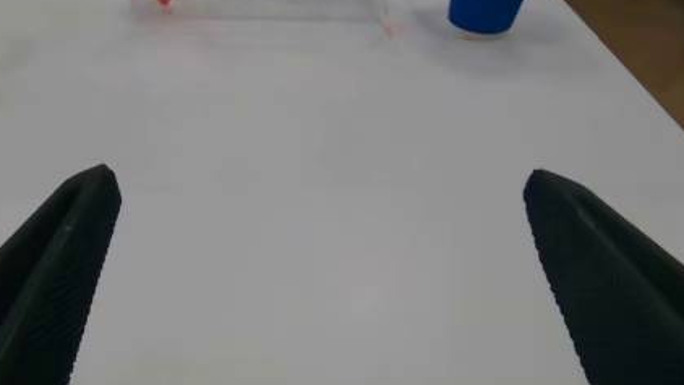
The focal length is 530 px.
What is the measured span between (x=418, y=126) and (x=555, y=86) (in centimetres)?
13.7

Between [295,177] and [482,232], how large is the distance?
0.396 ft

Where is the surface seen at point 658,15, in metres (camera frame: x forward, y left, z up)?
(2.445, -1.360, 0.766)

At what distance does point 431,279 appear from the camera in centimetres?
29.6

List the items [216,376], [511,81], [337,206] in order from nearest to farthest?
[216,376]
[337,206]
[511,81]

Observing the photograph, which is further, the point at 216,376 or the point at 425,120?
the point at 425,120

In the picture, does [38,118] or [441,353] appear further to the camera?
[38,118]

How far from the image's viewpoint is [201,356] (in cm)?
24.5

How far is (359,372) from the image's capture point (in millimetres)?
249

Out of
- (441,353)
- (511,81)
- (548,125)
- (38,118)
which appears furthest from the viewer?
(511,81)

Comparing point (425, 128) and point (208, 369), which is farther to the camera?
point (425, 128)

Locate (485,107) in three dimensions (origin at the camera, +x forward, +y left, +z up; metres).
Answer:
(0.427, -0.110, 0.066)

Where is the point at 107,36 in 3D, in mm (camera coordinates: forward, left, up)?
(465, 215, 144)

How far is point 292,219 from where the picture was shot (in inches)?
12.49

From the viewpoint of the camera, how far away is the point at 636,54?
2.150m

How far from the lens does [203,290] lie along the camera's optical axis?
273 mm

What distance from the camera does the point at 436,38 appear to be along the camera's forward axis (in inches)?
19.97

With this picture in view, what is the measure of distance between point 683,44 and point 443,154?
232.0 cm

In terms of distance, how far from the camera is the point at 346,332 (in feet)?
0.866

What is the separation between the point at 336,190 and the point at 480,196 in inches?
3.65

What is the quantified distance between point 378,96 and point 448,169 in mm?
96

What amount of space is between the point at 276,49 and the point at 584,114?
258mm

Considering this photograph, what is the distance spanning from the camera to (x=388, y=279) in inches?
11.50
